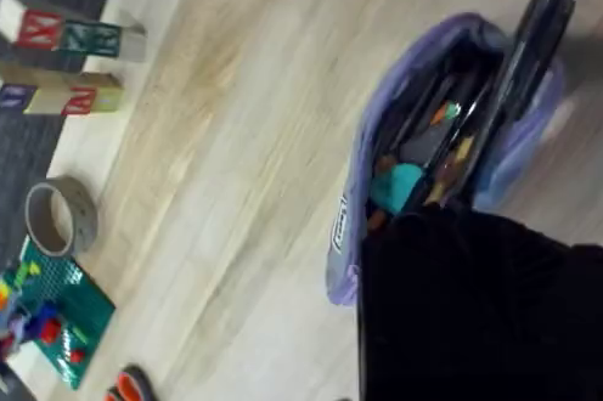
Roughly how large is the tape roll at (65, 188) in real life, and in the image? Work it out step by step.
True span ≈ 8.8 cm
Opposite edges: (55, 179), (67, 256)
Span in the image = √((67 - 55)² + (256 - 179)²) = 78 px
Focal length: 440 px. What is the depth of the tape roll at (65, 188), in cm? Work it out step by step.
Distance = focal length · true span / span in the image = 440 · 8.8 / 78 = 49.6 cm
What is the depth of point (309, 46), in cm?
37.2
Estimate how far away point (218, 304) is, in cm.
45.4
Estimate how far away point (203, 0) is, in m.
0.410
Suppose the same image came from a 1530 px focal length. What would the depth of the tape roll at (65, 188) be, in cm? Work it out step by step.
Distance = focal length · true span / span in the image = 1530 · 8.8 / 78 = 172.6 cm
